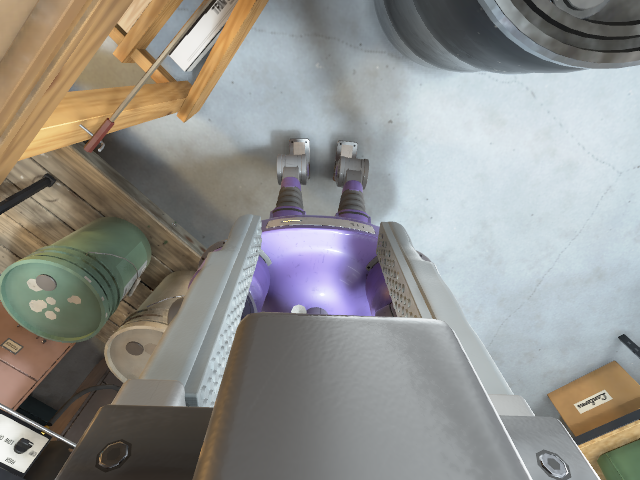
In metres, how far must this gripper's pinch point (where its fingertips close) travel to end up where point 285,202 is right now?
0.823

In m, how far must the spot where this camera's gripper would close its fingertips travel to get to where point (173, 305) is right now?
0.498

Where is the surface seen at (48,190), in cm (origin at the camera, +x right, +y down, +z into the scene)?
(-99.4, -18.1, 127.8)

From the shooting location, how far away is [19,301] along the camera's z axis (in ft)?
3.448

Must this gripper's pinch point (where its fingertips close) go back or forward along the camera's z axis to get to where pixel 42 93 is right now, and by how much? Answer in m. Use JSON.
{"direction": "forward", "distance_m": 0.271}

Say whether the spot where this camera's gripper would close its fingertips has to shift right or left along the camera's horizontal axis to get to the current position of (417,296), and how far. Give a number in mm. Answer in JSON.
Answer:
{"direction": "right", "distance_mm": 31}

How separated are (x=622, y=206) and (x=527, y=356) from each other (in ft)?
3.067

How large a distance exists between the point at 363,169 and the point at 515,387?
1.837m

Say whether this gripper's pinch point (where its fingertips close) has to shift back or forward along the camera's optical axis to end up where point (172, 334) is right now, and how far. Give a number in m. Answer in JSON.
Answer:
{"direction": "back", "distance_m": 0.079}

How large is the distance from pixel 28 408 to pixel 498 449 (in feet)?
9.740

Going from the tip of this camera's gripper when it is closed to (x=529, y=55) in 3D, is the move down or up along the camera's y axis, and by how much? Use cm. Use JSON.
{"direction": "up", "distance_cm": 31.6}

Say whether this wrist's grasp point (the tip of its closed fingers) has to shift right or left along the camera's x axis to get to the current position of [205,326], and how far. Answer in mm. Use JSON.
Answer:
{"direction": "left", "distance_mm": 30}

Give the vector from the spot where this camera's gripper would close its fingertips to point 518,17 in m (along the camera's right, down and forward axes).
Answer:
(0.293, -0.326, 0.347)

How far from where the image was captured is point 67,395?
2.195 metres

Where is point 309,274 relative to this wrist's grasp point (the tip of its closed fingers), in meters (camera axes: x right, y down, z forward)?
(-0.022, 0.074, 0.550)

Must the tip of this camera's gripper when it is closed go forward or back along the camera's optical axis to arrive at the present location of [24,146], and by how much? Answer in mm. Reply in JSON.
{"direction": "forward", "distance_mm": 355}

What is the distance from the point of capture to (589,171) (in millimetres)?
1520

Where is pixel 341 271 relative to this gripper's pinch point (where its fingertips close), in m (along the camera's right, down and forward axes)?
(0.045, 0.069, 0.560)

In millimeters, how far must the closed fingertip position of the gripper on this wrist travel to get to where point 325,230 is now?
552

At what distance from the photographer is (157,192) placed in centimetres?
159.1
